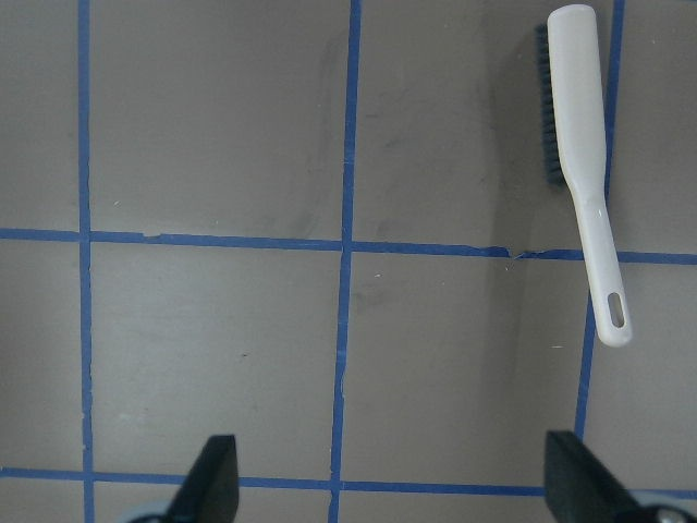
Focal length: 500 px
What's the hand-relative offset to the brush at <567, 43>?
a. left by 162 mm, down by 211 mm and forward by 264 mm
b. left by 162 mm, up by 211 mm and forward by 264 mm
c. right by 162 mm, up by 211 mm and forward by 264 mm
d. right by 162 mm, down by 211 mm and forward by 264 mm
c
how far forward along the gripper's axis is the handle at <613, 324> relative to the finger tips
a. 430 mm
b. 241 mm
b
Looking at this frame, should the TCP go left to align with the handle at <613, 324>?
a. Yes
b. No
b
